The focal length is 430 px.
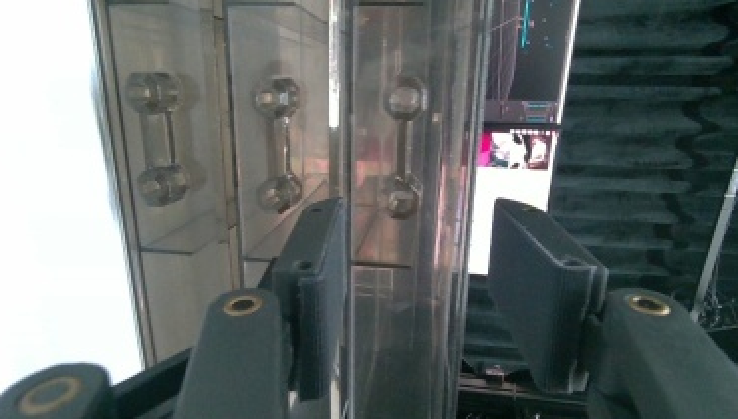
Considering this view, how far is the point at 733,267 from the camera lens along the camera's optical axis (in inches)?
87.08

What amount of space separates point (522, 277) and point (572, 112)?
2272 millimetres

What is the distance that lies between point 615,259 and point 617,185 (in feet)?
1.36

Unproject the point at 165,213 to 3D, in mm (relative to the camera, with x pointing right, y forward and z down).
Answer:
(-51, 110, 1)

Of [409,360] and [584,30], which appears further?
[584,30]

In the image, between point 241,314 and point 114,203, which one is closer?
point 241,314

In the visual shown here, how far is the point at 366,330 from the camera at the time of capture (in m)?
0.12

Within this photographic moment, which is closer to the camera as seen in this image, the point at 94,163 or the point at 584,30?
the point at 94,163

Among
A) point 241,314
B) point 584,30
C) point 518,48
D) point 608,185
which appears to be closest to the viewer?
point 241,314

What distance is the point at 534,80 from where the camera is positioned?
1639 mm

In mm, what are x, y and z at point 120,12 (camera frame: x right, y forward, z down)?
(-54, 94, -42)

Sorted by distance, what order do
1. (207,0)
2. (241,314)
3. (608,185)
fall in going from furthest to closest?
1. (608,185)
2. (207,0)
3. (241,314)

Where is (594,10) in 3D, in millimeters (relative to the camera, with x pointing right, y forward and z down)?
(1035, 1926, -912)

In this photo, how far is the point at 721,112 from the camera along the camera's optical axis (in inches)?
78.19

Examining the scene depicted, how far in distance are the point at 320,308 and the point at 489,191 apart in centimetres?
180.0

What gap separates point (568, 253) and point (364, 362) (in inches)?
2.74

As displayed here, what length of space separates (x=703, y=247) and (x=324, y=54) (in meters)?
2.77

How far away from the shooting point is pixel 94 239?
4.87 inches

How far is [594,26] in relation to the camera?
1.95 m

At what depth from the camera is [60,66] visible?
10.8 cm

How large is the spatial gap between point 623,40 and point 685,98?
0.41 metres

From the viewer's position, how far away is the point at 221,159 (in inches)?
3.96

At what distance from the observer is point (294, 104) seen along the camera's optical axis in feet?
0.31
